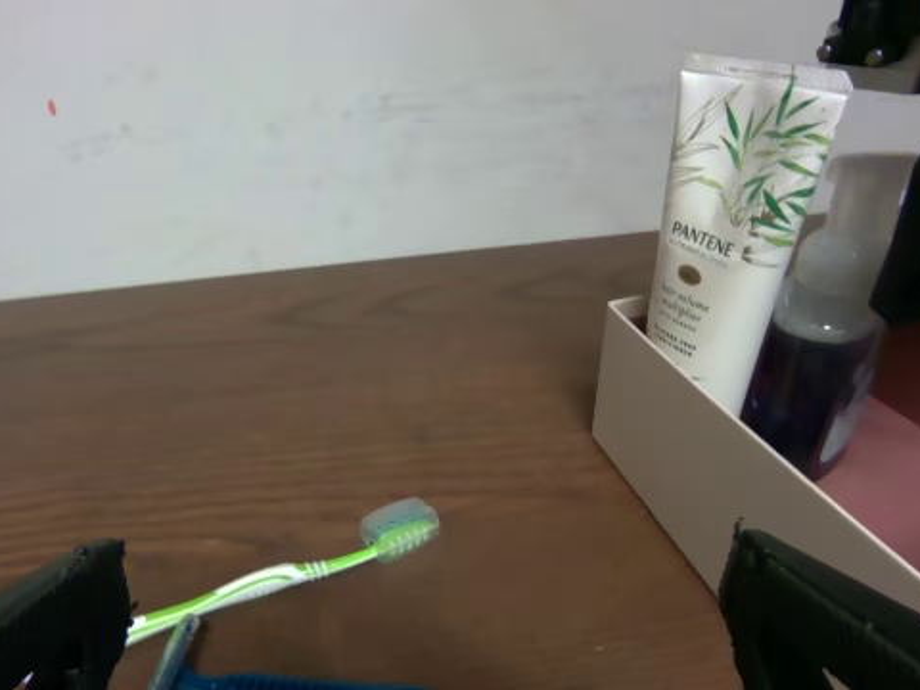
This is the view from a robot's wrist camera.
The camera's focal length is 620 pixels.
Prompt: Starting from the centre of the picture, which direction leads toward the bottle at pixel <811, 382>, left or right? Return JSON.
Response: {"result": "right"}

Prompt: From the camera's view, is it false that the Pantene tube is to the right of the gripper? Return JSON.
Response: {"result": "no"}

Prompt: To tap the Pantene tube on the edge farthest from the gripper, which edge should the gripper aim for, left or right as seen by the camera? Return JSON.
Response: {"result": "right"}

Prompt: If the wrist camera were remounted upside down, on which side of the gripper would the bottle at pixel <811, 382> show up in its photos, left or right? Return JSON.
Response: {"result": "left"}

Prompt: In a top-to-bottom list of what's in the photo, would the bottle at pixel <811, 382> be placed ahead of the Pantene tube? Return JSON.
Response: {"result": "no"}

